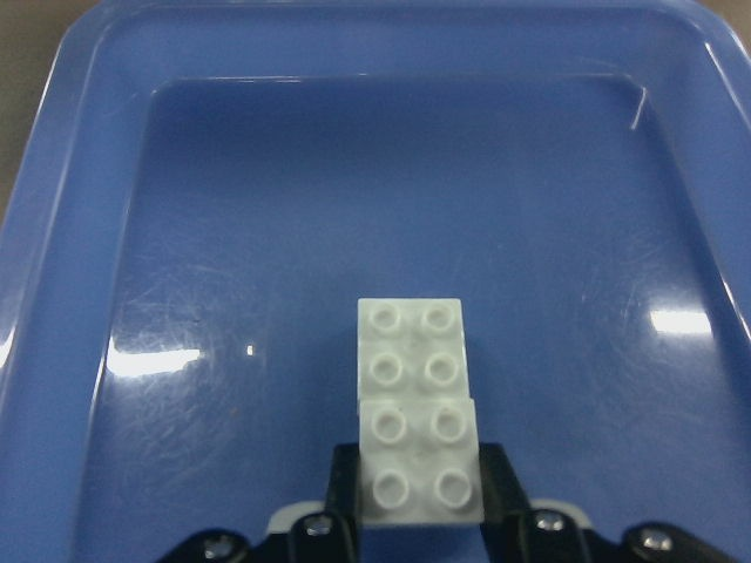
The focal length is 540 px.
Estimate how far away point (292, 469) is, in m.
0.162
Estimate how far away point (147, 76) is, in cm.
22.9
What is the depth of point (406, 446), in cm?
14.5
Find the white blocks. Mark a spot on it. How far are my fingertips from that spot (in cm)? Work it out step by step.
Where the fingertips would meet: at (419, 481), depth ≈ 16.0 cm
White blocks: at (417, 388), depth ≈ 15.4 cm
Forward = object depth − fingertip depth = 15.4 − 16.0 = -0.6 cm
Right of the fingertips ≈ -0.1 cm
Down from the fingertips ≈ -2.9 cm
Distance = √(forward² + right² + down²) = √((-0.6)² + (-0.1)² + (-2.9)²) = 3.0 cm
